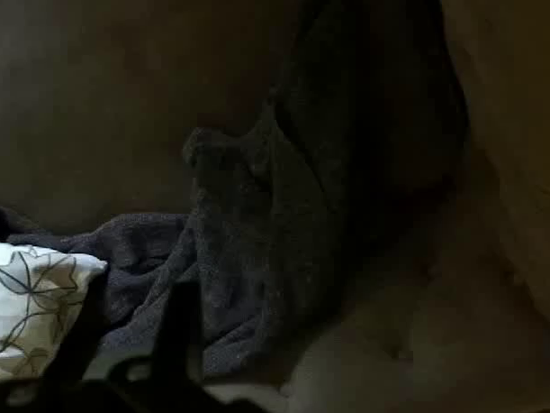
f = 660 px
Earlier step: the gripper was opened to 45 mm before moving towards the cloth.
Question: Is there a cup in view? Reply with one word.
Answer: No

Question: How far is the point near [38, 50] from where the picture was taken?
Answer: 855 mm

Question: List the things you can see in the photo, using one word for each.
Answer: cloth, fabric, gripper

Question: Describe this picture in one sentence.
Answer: A dimly lit view of a dark, rumpled cloth draped over a soft-looking surface, with a pale patterned fabric item at the left and the dark shape of a gripper at the bottom.

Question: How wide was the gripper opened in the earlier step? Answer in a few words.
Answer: 45 mm

